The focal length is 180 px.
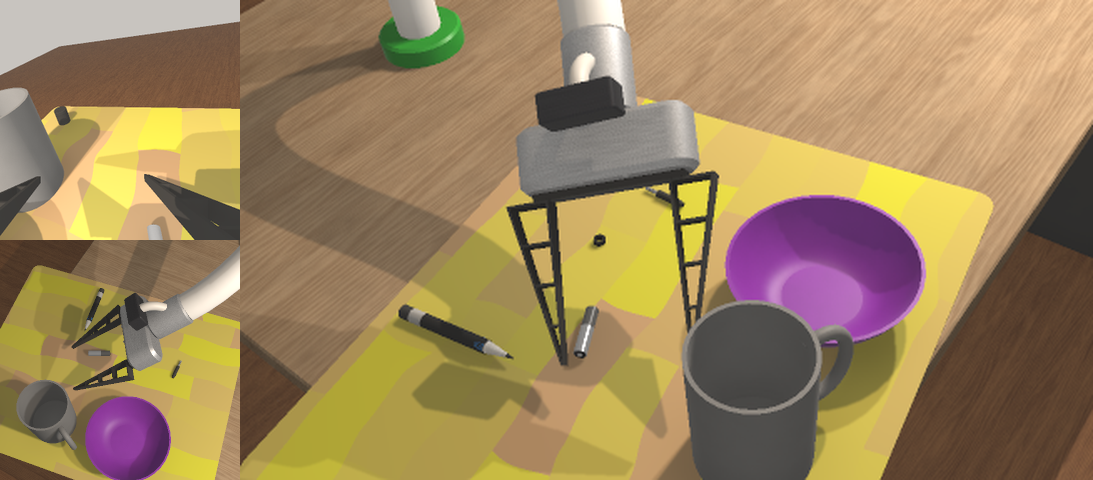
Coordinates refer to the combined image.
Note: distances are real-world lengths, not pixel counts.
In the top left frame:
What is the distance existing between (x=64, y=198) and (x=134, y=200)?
0.076 metres

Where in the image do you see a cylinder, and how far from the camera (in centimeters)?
(62, 115), 30.1 centimeters

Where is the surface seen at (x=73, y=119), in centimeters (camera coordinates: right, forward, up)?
(-8.9, 32.5, 0.1)

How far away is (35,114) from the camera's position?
0.547 feet

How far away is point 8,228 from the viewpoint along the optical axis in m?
0.163

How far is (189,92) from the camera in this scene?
6.314 feet

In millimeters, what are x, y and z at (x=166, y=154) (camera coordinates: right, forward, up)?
(52, 228, -42)

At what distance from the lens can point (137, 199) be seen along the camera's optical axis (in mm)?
181

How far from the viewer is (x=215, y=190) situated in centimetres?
18.4

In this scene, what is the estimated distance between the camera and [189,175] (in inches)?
7.86

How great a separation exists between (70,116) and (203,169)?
22.7 cm

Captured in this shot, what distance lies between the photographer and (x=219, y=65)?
2.335 m

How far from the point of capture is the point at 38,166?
0.167 meters
